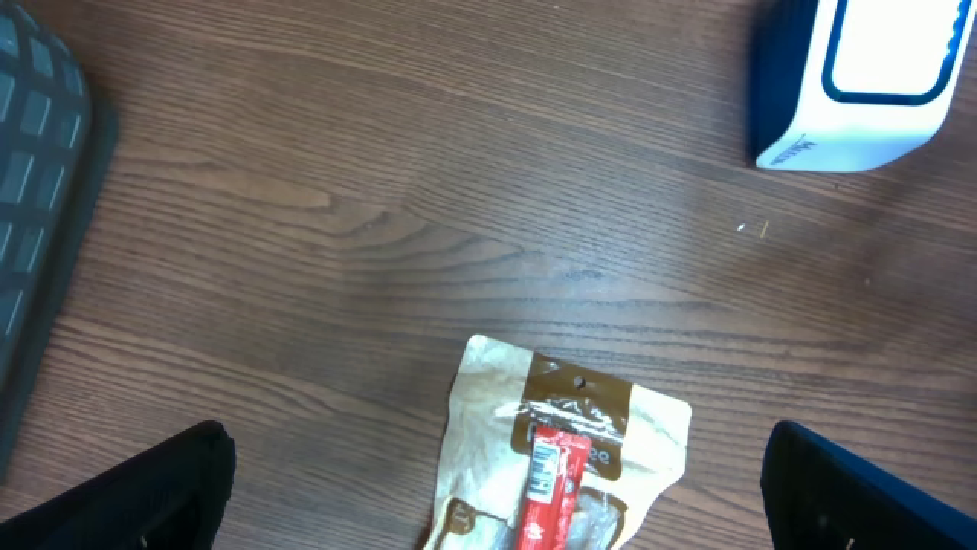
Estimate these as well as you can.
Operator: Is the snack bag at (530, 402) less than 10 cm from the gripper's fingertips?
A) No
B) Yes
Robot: A
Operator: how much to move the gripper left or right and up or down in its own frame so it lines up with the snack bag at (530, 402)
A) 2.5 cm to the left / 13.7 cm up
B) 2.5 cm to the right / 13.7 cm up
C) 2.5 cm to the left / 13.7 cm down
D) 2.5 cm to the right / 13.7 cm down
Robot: D
